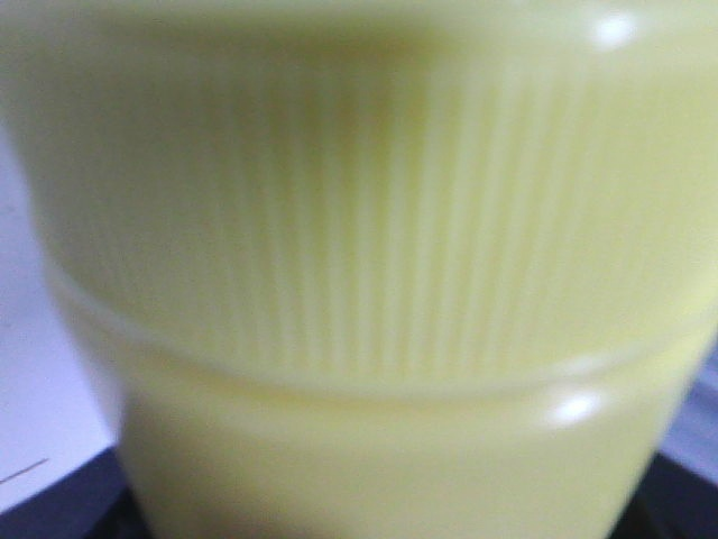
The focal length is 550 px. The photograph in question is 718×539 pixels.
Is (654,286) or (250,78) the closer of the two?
(250,78)

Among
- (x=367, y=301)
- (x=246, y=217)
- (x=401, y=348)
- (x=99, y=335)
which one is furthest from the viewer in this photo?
(x=99, y=335)

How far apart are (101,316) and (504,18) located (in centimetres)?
12.3

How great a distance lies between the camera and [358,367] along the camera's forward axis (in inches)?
4.69

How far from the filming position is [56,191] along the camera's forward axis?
0.352 ft

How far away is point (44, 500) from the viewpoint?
0.075 metres

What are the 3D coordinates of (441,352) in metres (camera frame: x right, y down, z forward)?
(0.021, 0.024, 0.136)

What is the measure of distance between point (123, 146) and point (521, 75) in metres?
0.058

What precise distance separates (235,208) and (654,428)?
0.125 metres

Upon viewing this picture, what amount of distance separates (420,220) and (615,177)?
48mm

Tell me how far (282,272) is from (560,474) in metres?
0.045

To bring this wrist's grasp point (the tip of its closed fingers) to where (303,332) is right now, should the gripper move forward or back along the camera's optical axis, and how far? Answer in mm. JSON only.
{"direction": "back", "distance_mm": 36}

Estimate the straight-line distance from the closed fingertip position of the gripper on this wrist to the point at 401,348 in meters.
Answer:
0.018

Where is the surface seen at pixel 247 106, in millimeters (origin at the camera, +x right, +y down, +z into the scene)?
(-15, -20, 75)

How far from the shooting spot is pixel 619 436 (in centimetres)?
18.7

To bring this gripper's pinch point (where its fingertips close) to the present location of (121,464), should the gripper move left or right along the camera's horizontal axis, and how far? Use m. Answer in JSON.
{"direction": "left", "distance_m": 0.035}

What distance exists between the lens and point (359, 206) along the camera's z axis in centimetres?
7.0

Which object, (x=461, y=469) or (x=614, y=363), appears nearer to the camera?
(x=461, y=469)

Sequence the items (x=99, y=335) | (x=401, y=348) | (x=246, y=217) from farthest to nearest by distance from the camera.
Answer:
(x=99, y=335) → (x=401, y=348) → (x=246, y=217)

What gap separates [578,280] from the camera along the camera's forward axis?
0.425 ft

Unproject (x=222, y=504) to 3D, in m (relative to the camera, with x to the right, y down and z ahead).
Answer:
(-0.016, 0.030, 0.066)

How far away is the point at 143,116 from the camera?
0.077m

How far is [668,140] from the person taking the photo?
0.099 m

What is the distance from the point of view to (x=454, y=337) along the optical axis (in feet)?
0.455

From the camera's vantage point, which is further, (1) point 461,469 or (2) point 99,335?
(2) point 99,335

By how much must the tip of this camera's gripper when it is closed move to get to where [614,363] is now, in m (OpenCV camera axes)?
(0.051, -0.010, 0.001)
